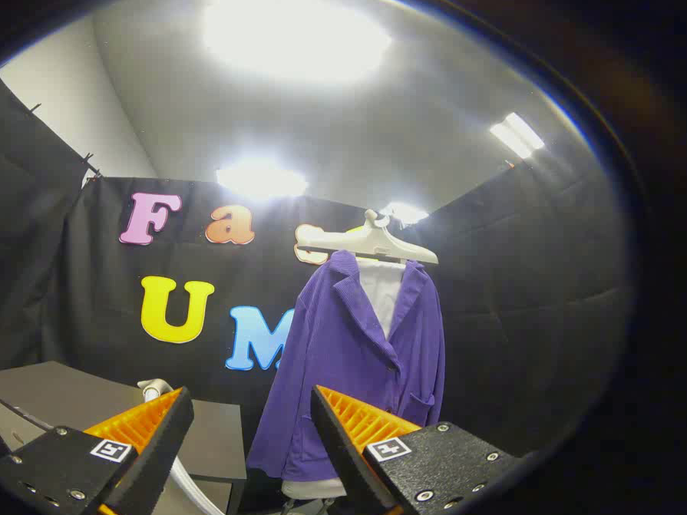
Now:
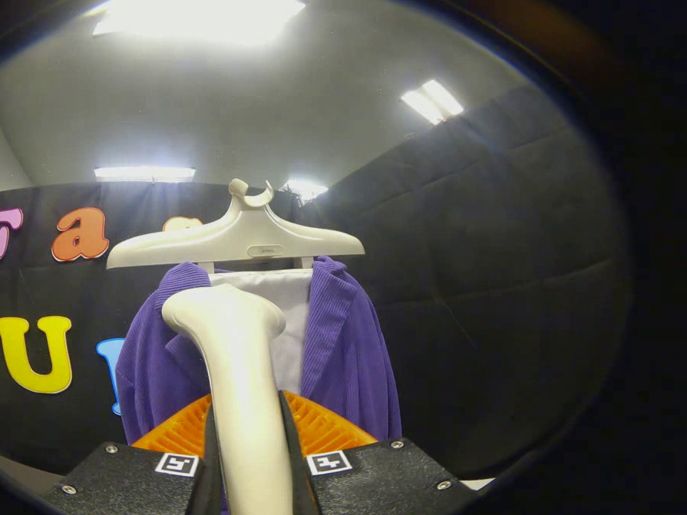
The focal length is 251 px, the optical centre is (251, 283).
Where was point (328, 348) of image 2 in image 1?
[408, 306]
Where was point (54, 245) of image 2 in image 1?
[208, 229]
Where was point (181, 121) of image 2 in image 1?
[304, 138]
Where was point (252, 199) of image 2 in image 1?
[378, 222]
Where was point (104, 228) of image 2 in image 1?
[250, 223]
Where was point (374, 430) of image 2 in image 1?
[426, 379]
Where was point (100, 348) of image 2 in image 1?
[233, 311]
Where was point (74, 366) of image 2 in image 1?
[206, 323]
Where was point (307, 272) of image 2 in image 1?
[402, 266]
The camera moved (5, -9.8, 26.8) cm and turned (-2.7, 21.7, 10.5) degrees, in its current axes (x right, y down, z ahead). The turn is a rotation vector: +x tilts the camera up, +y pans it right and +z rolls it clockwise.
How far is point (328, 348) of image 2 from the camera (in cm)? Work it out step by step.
Same point in image 1: (408, 306)
Lens distortion: too large to triangulate
Depth by eye ≈ 27.5 cm
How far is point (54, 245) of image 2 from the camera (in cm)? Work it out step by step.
Same point in image 1: (208, 229)
Lens distortion: too large to triangulate
Depth by eye ≈ 68.4 cm
